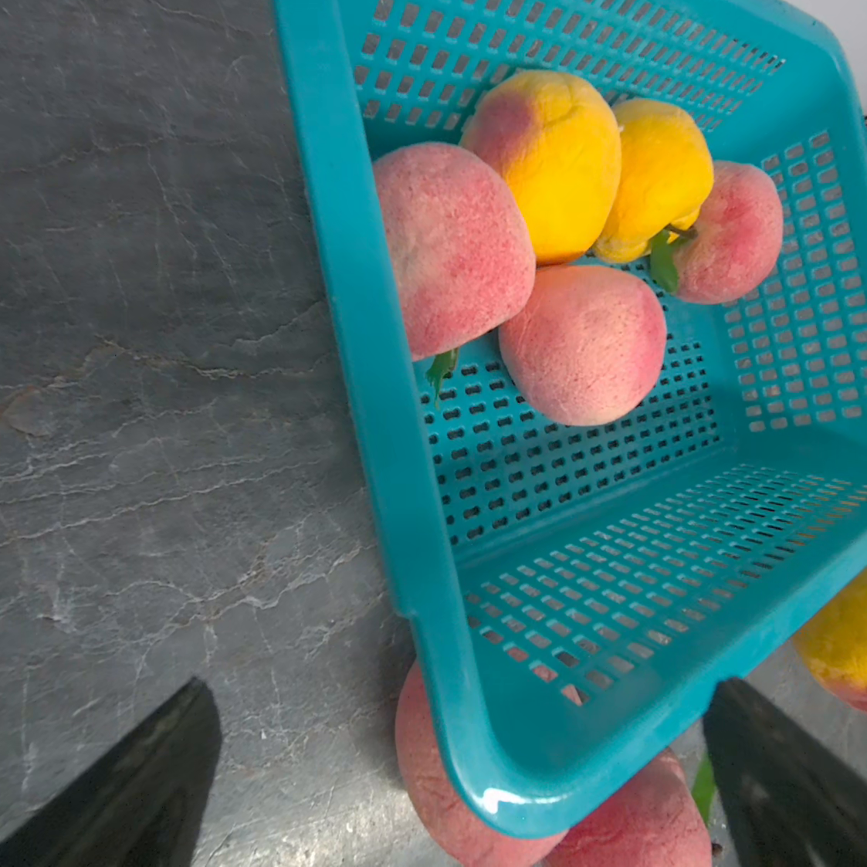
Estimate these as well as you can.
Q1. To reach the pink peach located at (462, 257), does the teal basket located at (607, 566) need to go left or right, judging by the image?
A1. left

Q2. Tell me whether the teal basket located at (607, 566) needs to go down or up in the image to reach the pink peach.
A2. up

